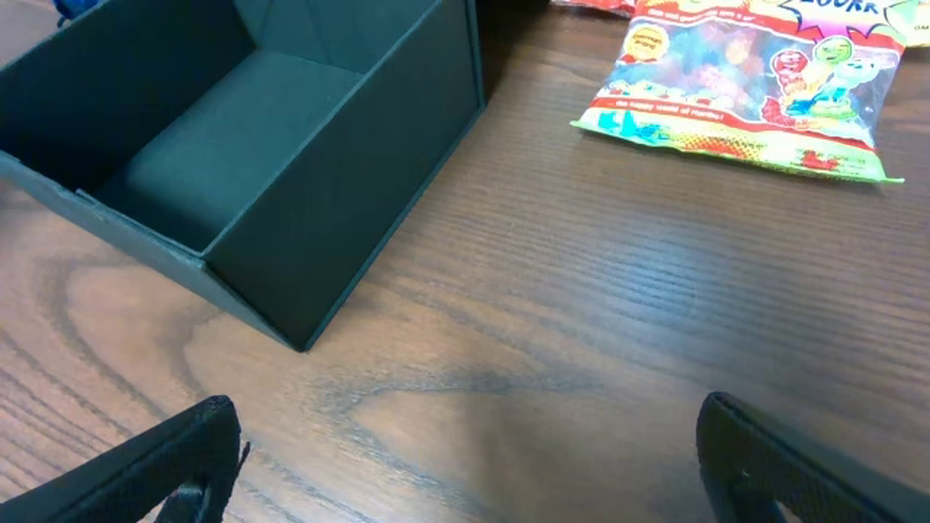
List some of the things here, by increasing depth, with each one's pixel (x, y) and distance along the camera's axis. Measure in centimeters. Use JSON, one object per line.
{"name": "colorful candy bag", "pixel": [792, 86], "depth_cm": 23.8}
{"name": "dark green box", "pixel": [259, 156], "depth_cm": 29.3}

